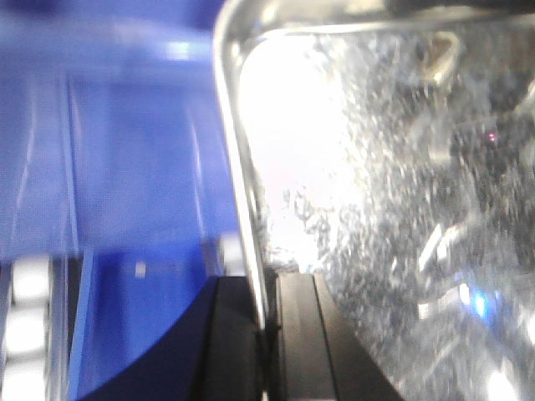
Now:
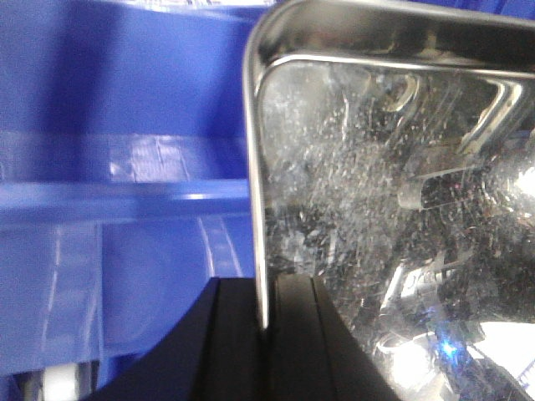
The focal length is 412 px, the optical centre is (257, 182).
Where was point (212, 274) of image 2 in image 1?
[197, 168]
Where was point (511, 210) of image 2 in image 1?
out of view
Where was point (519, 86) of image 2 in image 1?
out of view
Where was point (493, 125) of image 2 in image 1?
out of view
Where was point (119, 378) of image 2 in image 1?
on the gripper
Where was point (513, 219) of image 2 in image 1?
out of view
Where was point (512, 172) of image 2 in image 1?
out of view
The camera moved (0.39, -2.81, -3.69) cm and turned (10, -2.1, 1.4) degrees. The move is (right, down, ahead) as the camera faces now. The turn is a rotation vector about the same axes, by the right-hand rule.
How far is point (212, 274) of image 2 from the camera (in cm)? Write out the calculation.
In image 1: (197, 168)
Lens distortion: small
Corrected for the turn = (197, 168) rotated by (-10, 2.1, -1.4) degrees = (212, 241)
Disparity in y = 241 − 274 = -33 px
Pixels from centre = 241 − 182 = 59 px
Depth = (focal length × move down − pixels from centre × move ahead) ÷ disparity = (412 × (-2.81) − 59 × (-3.69)) ÷ (-33) = (-1157.72 − (-217.71)) ÷ (-33) = -940.01 ÷ (-33) = 28.5 cm
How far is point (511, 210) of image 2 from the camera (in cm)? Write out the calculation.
In image 1: out of view, so can't triangulate
Estimated depth ≈ 19.6 cm
